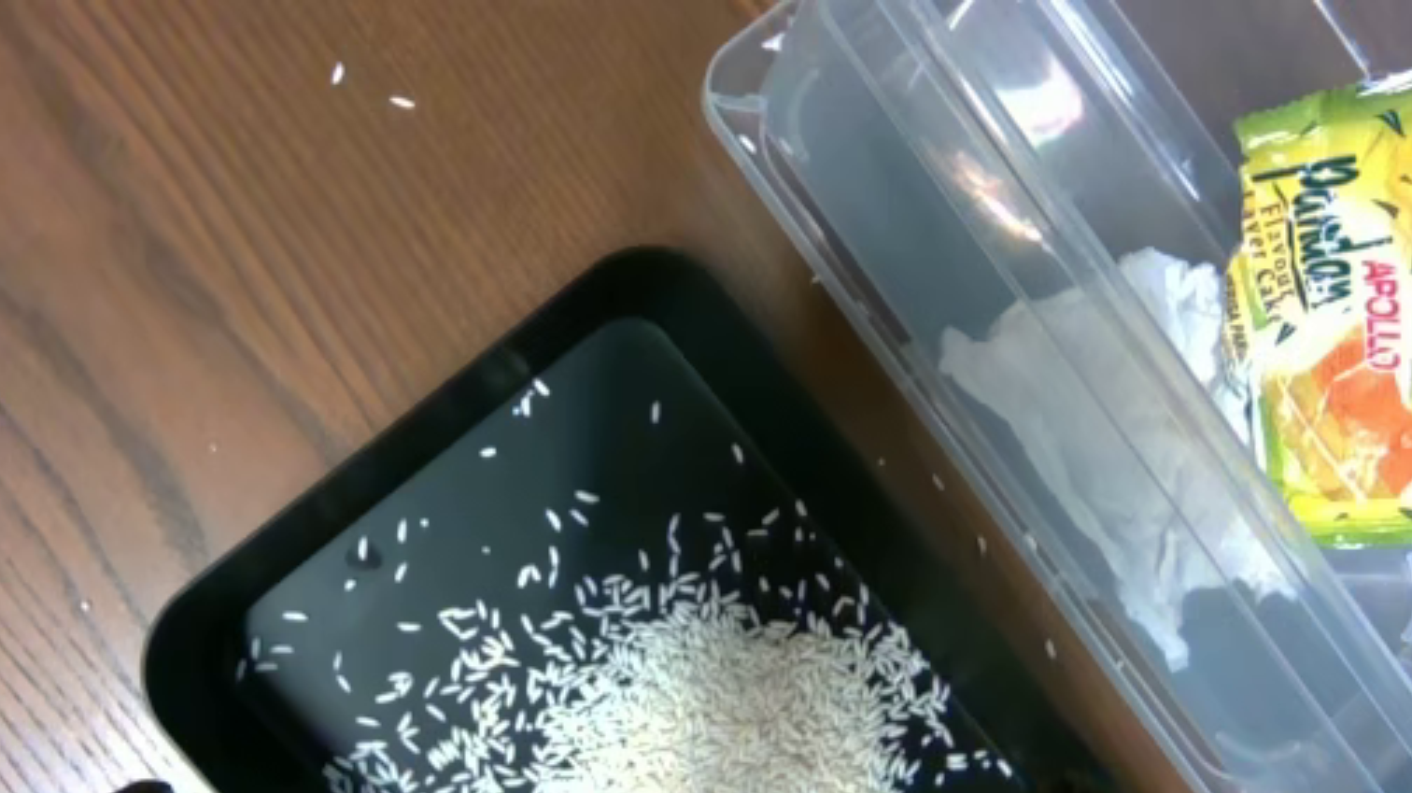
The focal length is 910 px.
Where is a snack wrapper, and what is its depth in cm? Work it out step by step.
Position in the image: (1351, 304)
Endpoints: (1328, 93), (1366, 542)
Apparent size = sqrt((1366 - 1328)^2 + (542 - 93)^2) = 451 px
True size ≈ 13.0 cm
Distance from the camera = focal length * true size / apparent size = 910 * 13.0 / 451 = 26.2 cm
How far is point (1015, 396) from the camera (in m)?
0.270
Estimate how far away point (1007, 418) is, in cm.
28.1
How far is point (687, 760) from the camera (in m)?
0.282
